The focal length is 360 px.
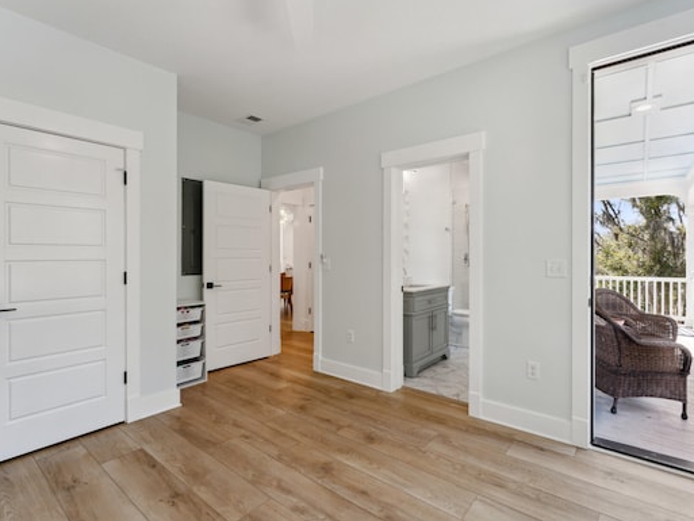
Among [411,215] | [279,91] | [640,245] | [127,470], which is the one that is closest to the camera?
[127,470]

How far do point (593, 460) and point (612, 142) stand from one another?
12.8ft

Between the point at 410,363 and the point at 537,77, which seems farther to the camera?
the point at 410,363

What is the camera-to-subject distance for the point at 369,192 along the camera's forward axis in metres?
3.49

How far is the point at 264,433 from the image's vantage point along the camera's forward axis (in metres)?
2.58

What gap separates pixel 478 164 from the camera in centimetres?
274

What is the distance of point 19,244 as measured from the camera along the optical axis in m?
2.35

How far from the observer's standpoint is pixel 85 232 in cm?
261

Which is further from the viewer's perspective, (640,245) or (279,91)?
(640,245)

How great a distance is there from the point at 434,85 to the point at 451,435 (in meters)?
2.73

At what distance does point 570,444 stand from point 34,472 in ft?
10.8

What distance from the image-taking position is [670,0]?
197 cm

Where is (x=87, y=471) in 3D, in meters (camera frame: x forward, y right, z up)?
(2.19, -1.50, -1.22)

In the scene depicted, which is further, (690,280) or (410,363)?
(690,280)

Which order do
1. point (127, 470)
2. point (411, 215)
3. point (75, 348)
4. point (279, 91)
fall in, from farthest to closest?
point (411, 215)
point (279, 91)
point (75, 348)
point (127, 470)

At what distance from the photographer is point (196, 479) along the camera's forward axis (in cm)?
207

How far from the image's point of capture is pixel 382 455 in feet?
7.48

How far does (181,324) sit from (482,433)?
282 cm

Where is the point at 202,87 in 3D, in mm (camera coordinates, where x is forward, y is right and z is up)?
(3276, -1293, 1561)

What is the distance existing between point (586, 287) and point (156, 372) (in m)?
3.23

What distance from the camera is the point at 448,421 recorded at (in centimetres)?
272

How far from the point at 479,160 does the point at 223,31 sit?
2029mm

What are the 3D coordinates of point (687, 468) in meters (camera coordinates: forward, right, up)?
(2.01, 1.93, -1.18)
